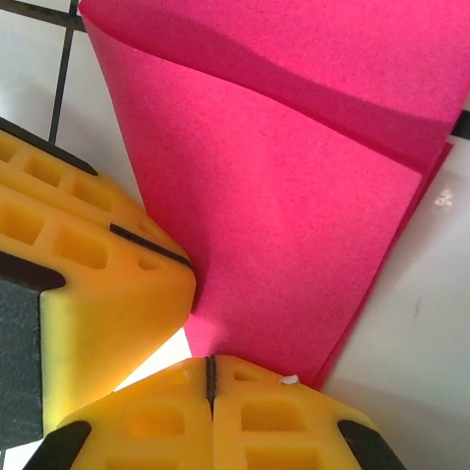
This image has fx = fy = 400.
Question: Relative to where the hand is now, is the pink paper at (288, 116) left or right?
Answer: Right.

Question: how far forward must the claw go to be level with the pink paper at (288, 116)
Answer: About 0.009 meters.

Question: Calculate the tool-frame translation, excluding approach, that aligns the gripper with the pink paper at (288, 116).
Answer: 0.014 meters right, 0.059 meters up.

